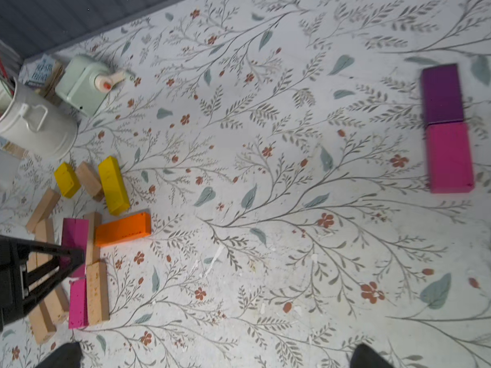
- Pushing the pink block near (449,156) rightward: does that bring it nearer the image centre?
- No.
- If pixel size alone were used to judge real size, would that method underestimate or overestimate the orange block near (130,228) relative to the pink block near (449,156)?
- Underestimate.
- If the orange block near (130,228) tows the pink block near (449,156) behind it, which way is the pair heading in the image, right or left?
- Left.
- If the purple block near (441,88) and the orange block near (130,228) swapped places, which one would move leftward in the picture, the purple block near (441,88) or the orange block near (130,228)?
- The purple block.
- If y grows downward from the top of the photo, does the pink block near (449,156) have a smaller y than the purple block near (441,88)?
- No.
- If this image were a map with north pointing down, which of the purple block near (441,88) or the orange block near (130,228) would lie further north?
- The orange block.
